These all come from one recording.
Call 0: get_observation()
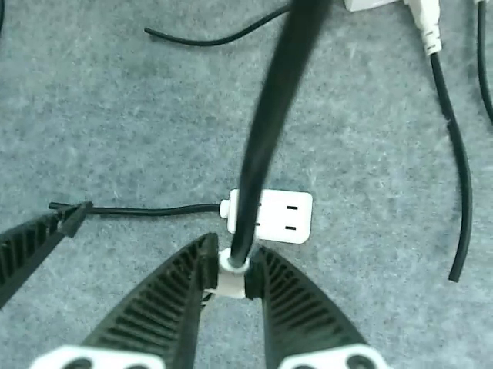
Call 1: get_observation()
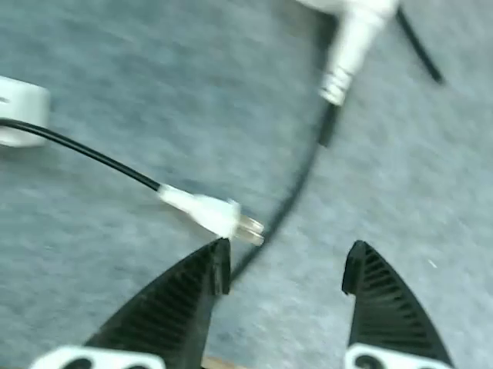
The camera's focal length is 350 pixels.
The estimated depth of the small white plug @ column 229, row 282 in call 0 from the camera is 12.2 centimetres.
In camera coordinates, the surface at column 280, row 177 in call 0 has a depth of 21.8 centimetres.
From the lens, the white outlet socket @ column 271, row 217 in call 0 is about 20.0 centimetres away.
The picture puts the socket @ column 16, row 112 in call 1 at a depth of 16.1 centimetres.
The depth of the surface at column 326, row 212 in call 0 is 21.3 centimetres.
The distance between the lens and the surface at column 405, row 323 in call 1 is 8.6 centimetres.
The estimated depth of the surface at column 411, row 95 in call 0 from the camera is 20.2 centimetres.
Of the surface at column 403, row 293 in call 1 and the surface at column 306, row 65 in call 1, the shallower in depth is the surface at column 403, row 293 in call 1.
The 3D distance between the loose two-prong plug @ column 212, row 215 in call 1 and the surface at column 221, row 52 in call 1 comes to 8.0 centimetres.
